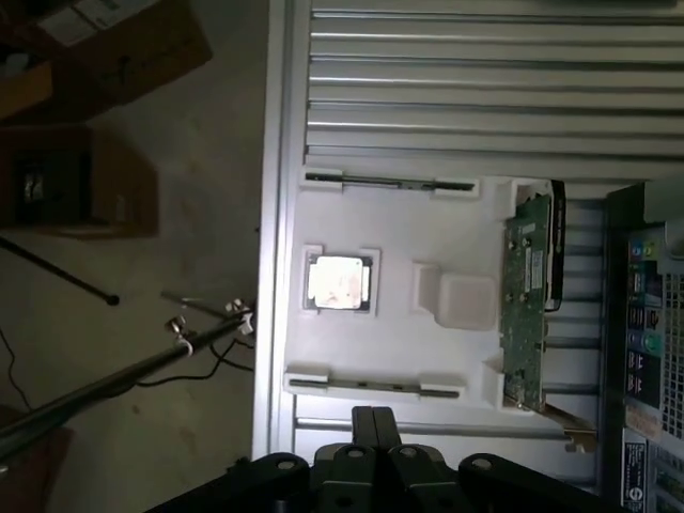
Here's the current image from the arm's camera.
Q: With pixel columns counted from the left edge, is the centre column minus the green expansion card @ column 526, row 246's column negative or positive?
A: negative
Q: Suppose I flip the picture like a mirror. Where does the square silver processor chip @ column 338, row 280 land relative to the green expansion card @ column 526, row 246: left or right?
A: right
